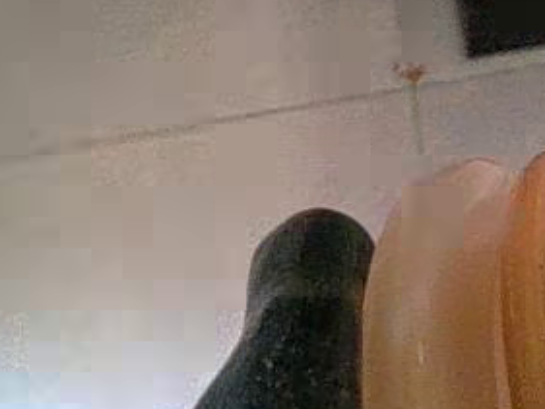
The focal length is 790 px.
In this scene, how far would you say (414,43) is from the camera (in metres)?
0.600

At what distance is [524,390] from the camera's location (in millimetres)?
68

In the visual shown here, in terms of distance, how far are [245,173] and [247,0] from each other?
0.134 meters

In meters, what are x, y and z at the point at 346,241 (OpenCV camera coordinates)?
(0.008, 0.004, 0.084)

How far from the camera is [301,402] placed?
0.204 feet

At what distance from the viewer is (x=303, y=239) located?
83 mm

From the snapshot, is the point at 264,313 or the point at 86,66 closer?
the point at 264,313

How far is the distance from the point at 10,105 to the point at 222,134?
17.3 cm

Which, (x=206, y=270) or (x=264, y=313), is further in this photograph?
(x=206, y=270)

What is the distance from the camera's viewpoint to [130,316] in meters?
0.641

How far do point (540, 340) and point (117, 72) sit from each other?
60.9cm

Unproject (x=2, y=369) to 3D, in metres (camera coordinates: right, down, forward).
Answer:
(-0.208, 0.130, 0.663)

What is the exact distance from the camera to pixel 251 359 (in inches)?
2.65

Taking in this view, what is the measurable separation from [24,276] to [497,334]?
2.054ft

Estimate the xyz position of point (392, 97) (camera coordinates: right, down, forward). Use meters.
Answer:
(0.092, -0.082, 0.602)

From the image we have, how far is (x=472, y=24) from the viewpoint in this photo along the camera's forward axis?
0.569 metres

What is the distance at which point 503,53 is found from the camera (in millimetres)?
584

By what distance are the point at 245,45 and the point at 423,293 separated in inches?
22.16

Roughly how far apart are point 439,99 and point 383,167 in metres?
0.067

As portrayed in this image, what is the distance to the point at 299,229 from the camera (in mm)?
86

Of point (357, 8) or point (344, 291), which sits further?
point (357, 8)
